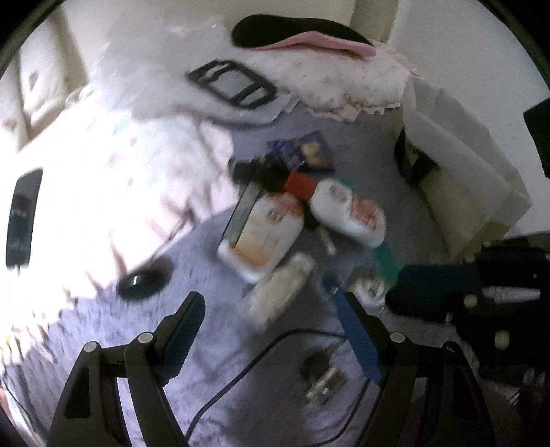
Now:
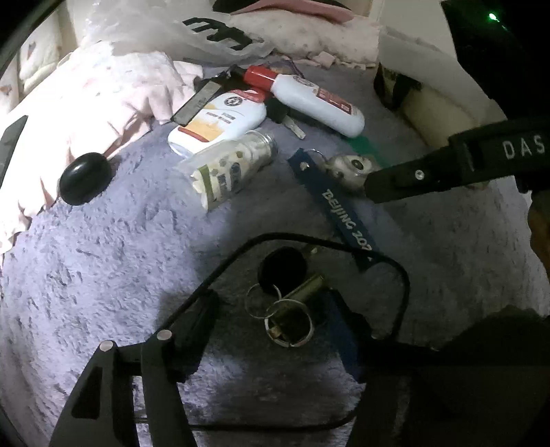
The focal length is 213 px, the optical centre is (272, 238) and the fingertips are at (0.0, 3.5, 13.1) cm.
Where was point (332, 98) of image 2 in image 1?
[362, 213]
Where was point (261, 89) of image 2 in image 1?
[298, 199]
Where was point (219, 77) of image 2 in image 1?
[254, 166]
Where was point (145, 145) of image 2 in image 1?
[194, 249]
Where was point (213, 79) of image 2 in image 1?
[251, 174]
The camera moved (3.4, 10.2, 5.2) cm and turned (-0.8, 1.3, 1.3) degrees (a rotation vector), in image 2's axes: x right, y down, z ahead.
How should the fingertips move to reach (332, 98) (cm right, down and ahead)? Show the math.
In image 1: (362, 213)
Lens distortion: too large to triangulate
Estimated depth ≈ 16.5 cm
Right of the camera ≈ 5.7 cm
Down from the camera ≈ -13.4 cm
Offset = (right, down, depth) − fingertips = (5.7, -13.4, 16.5) − (0.0, 3.5, 13.1) = (5.7, -16.9, 3.4) cm
If I closed now, would that point be between the fingertips? no
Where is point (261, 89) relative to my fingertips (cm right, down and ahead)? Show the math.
In image 1: (298, 199)
Lens distortion: too large to triangulate
Estimated depth ≈ 17.5 cm
Right of the camera ≈ -1.1 cm
Down from the camera ≈ -15.0 cm
Offset = (right, down, depth) − fingertips = (-1.1, -15.0, 17.5) − (0.0, 3.5, 13.1) = (-1.1, -18.5, 4.4) cm
If I closed now, would that point be between the fingertips? no
